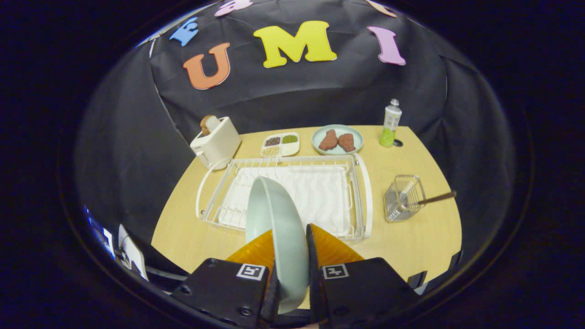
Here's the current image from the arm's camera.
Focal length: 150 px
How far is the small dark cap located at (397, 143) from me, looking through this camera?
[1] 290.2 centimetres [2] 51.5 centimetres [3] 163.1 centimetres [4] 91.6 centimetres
[2]
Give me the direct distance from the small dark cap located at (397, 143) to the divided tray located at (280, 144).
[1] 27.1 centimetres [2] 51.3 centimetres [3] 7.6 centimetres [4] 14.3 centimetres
[2]
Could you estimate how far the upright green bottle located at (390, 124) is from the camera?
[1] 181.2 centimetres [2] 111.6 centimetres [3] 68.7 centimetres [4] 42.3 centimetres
[4]
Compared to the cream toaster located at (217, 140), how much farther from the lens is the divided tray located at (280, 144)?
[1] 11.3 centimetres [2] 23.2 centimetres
[1]
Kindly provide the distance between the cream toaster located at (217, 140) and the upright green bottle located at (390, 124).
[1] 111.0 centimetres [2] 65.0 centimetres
[2]
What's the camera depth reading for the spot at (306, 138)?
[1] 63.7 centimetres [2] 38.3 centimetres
[1]
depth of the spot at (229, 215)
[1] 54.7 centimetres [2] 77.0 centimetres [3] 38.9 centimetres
[3]
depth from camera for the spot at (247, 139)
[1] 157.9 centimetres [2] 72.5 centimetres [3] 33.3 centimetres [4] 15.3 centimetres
[2]
